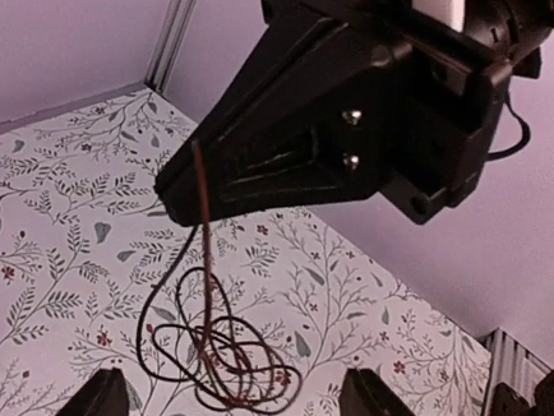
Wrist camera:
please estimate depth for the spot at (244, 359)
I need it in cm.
41.9 cm

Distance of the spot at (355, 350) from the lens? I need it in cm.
49.1 cm

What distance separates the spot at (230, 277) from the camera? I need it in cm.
48.9 cm

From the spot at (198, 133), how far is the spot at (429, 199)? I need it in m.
0.081 m

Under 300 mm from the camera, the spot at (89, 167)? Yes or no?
no

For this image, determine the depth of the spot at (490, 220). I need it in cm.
58.4 cm

